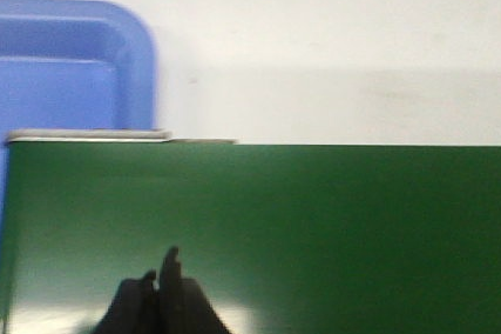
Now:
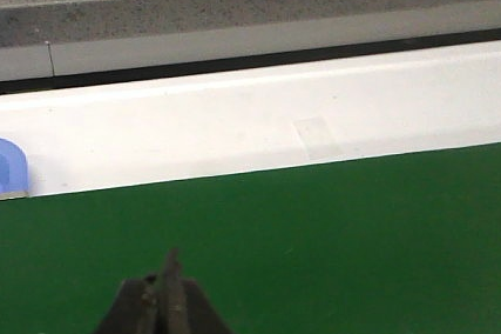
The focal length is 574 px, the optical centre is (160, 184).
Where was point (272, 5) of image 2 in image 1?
out of view
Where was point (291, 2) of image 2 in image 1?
out of view
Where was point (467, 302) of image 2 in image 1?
out of view
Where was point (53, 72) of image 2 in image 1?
out of view
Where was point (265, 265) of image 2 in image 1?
[485, 295]
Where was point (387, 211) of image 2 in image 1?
out of view
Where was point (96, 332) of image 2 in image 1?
on the gripper
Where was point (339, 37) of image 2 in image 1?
out of view
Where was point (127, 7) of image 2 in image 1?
out of view
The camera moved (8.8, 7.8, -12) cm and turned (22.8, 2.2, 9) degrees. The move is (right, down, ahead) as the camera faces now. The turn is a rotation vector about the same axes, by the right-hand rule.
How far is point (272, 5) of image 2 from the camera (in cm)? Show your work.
In image 1: out of view, so can't triangulate
Estimated depth ~ 51.5 cm
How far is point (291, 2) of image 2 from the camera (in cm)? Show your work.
In image 1: out of view, so can't triangulate
Estimated depth ~ 51.8 cm
